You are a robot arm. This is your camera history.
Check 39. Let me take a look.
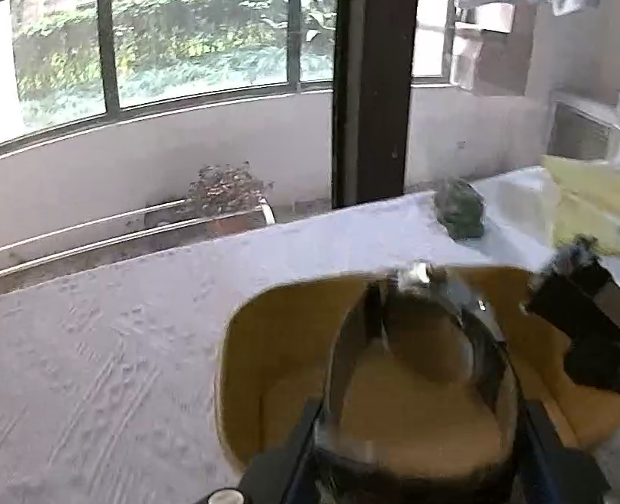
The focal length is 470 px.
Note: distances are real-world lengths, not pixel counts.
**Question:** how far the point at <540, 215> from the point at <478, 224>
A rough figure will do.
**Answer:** 3 inches.

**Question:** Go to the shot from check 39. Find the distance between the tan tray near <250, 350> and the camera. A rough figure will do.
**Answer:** 8 inches.

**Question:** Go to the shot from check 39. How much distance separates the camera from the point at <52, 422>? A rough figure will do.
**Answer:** 9 inches.

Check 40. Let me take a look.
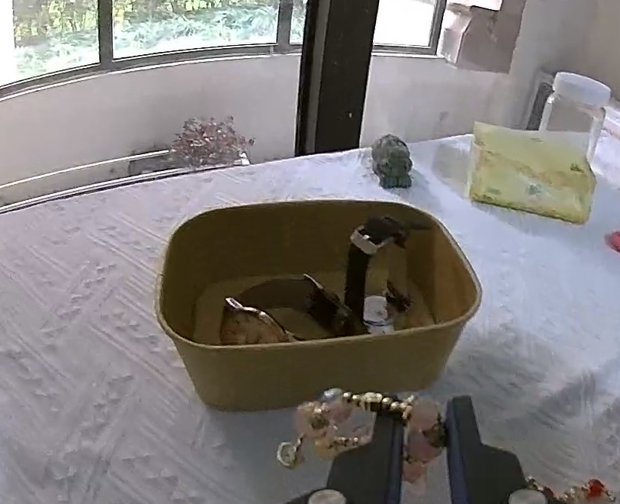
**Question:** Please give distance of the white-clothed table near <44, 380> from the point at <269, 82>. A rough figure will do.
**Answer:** 70 inches.

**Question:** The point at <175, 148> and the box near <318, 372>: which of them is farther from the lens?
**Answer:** The point at <175, 148>.

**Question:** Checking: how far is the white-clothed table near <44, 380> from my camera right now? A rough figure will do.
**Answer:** 10 inches.

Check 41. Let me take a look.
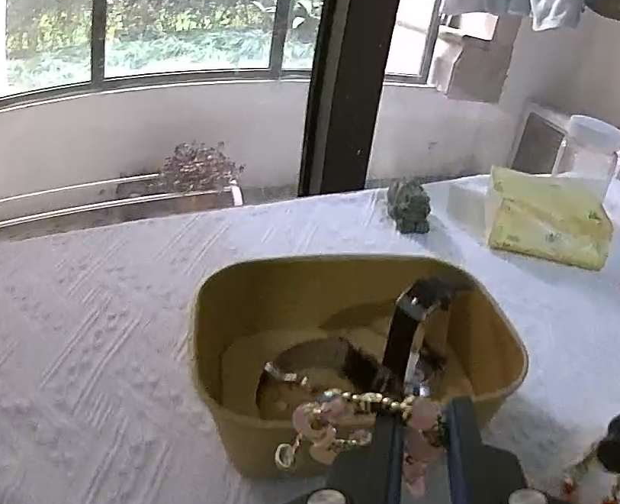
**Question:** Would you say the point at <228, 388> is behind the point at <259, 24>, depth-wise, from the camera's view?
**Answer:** No.

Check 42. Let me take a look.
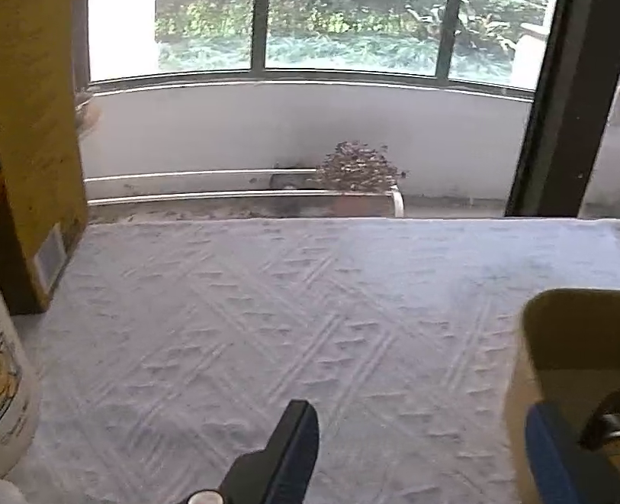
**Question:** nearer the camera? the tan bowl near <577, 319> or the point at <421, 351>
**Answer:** The tan bowl near <577, 319>.

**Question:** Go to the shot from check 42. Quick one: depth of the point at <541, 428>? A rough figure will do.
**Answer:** 4 inches.

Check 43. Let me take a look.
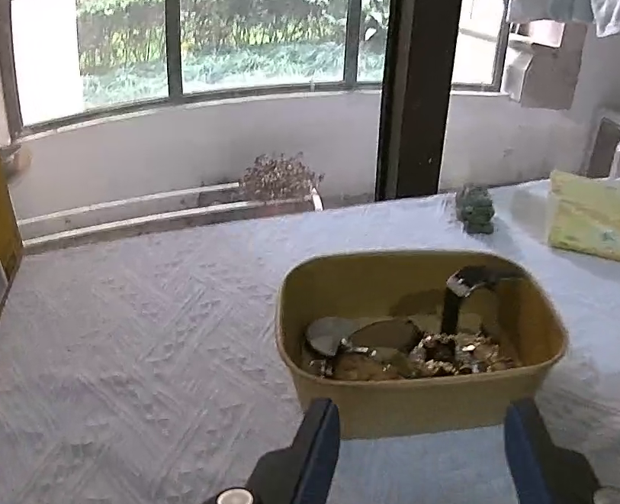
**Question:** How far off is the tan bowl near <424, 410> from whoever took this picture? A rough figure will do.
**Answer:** 9 inches.

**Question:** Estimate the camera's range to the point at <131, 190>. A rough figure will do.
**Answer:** 75 inches.

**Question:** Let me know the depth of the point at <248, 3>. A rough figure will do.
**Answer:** 68 inches.

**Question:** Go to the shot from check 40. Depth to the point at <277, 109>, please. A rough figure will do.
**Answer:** 76 inches.

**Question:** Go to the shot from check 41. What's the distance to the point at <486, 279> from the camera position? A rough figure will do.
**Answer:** 14 inches.

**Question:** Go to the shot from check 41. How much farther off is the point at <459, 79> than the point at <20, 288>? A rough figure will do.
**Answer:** 68 inches.

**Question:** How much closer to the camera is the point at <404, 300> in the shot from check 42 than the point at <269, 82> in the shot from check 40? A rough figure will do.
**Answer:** 62 inches.

